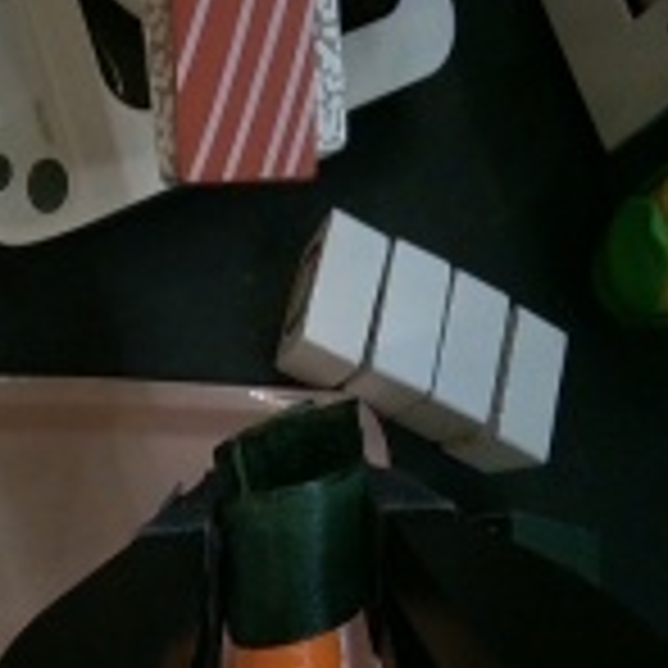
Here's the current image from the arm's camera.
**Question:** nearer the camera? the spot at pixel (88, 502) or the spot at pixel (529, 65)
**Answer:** spot at pixel (88, 502)

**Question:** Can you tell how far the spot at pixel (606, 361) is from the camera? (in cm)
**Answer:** 31.1

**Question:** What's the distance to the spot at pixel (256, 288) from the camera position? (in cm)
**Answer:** 25.8

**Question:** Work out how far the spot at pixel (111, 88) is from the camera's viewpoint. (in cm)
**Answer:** 21.9

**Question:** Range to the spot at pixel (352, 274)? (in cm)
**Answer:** 23.4

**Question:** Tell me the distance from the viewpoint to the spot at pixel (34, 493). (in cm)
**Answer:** 21.7

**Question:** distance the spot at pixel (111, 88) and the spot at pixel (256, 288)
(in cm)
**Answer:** 7.2

